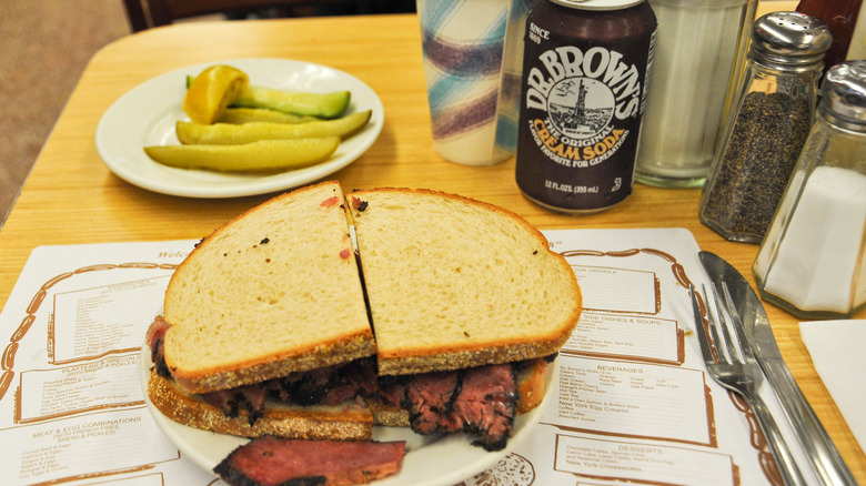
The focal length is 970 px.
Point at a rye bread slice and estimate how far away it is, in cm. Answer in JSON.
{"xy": [459, 282], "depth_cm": 37.2}
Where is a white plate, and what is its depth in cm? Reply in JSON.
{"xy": [165, 109], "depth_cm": 53.7}
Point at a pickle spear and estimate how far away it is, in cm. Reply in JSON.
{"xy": [268, 130], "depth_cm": 49.6}
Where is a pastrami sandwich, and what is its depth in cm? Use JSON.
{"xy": [364, 319], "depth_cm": 35.0}
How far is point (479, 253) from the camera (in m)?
0.39
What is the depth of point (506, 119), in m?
0.49
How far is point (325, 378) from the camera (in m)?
0.35
